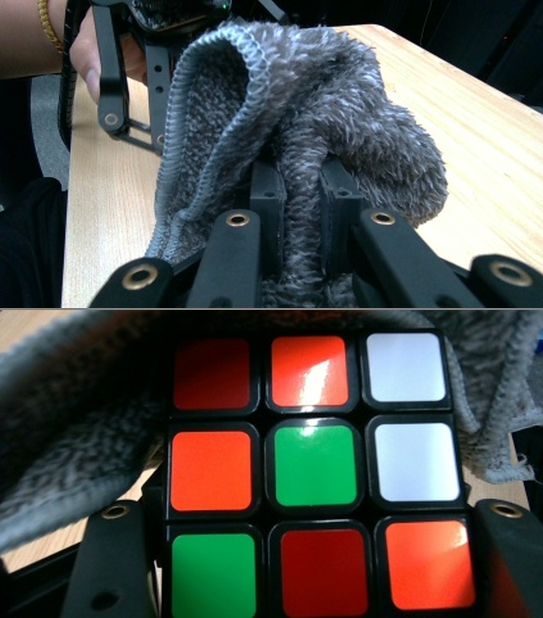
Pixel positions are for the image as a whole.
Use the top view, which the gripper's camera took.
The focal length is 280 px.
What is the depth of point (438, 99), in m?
0.408
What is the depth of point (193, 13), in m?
0.129
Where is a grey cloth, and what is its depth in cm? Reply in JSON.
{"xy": [333, 121], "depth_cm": 8.9}
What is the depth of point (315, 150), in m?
0.090
